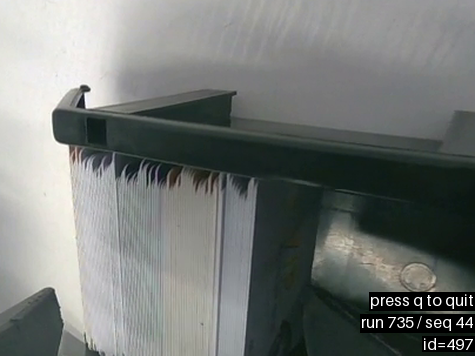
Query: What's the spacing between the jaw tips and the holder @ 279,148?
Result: around 64mm
